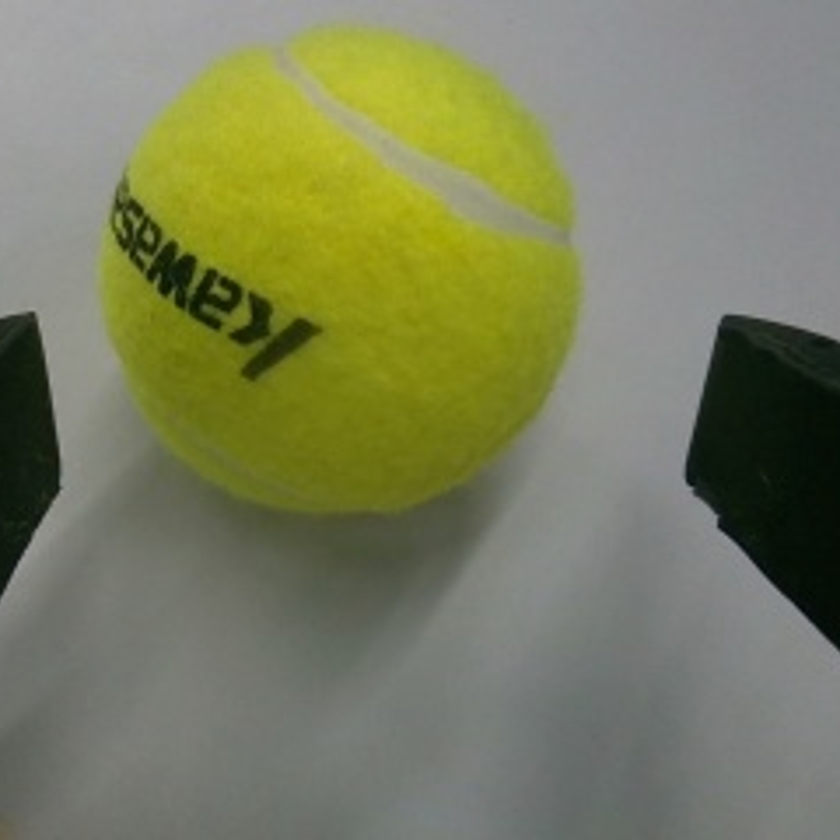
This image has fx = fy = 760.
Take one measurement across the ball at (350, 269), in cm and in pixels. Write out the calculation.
Real size ~ 6.0 cm
Opposite edges: (103, 269), (579, 269)
Apparent size = 579 - 103 = 476 px
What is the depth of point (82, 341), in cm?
13.5
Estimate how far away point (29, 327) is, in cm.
9.1
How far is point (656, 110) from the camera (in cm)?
19.4
